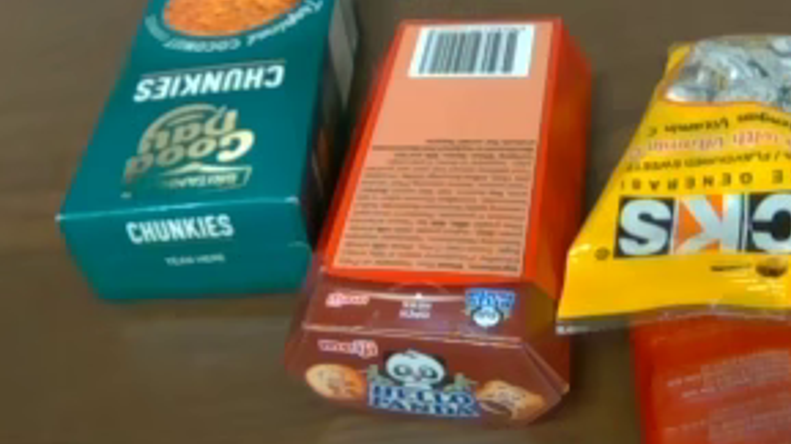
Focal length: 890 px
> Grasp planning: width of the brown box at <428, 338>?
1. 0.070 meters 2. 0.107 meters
1
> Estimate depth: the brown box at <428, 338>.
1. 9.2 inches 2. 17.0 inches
1
